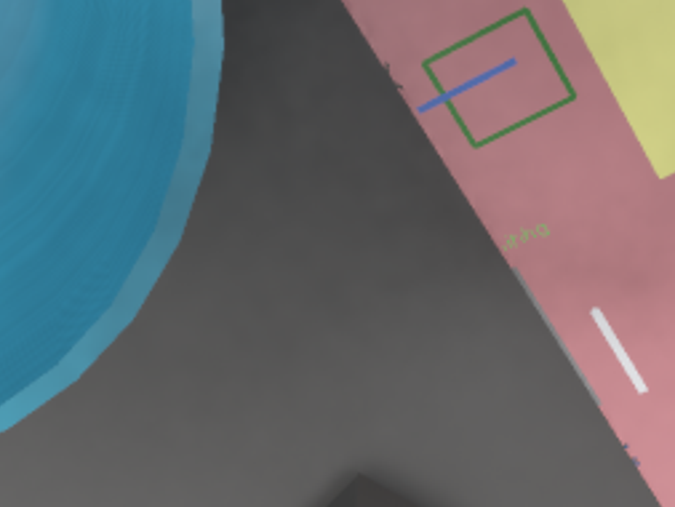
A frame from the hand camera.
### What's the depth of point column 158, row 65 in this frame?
It's 134 millimetres away.

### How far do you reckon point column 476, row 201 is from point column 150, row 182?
Looks like 48 millimetres.

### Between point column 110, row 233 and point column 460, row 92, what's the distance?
Best guess: 48 millimetres.

